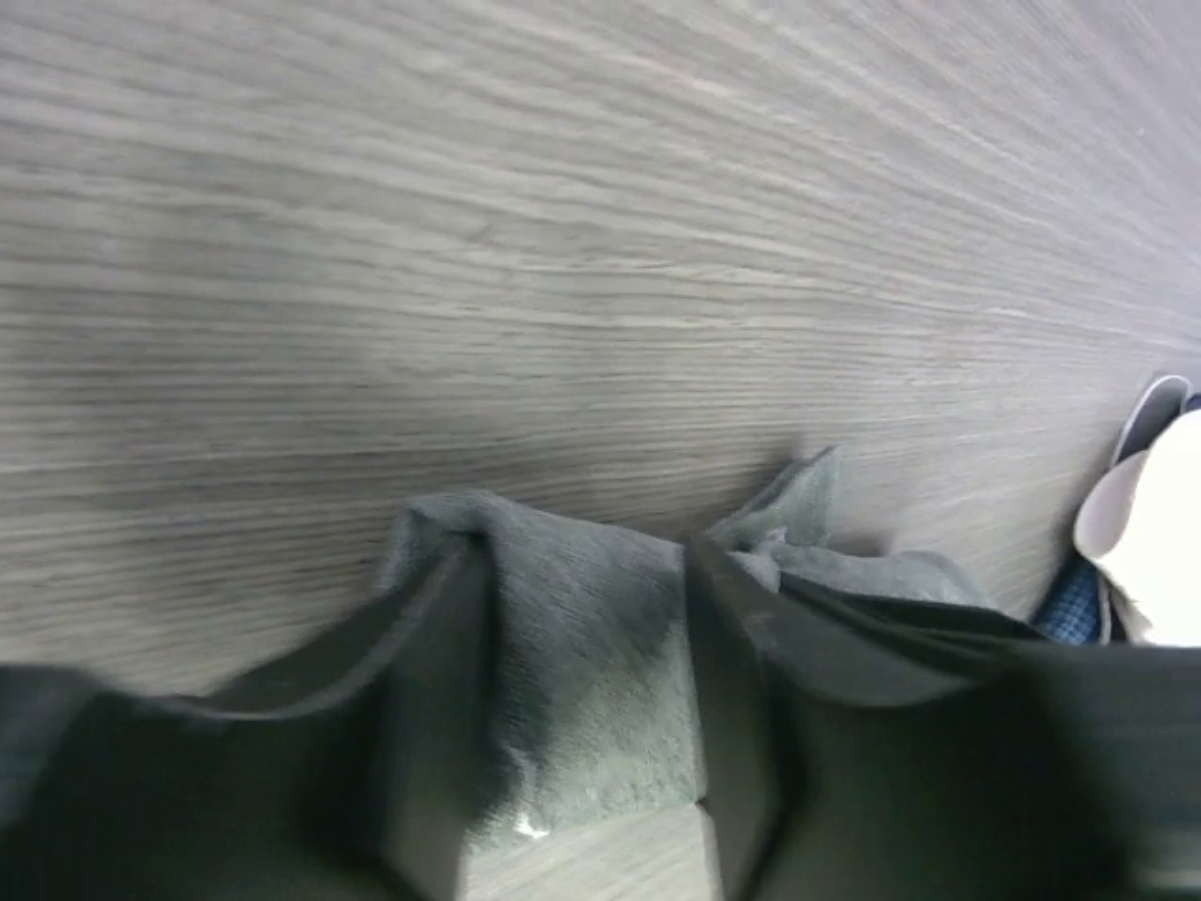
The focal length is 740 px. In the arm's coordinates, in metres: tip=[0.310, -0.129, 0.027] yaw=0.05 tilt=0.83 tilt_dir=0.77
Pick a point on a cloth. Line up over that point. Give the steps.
Cloth: at (593, 731)
Where the gripper would land: (571, 536)
Error right in the image ≈ -0.010 m (as if seen from straight overhead; perspective puts the point's pixel right of the landing spot)
Error up in the image ≈ -0.033 m
Image right, in the arm's axes = (cos(yaw), sin(yaw)) = (cos(0.05), sin(0.05)) = (0.999, 0.050)
Image up, in the arm's axes = (-sin(yaw), cos(yaw)) = (-0.050, 0.999)
Move = error right · image right + error up · image up = -0.010 · (0.999, 0.050) + (-0.033) · (-0.050, 0.999) = (-0.008, -0.033) m
Target = tip + move = (0.310, -0.129) + (-0.008, -0.033) = (0.302, -0.162) m
Length of the move = √((-0.008)² + (-0.033)²) = 0.034 m
Lined up to begin with (within 0.02 m)? 0.034 ≥ 0.02, so no
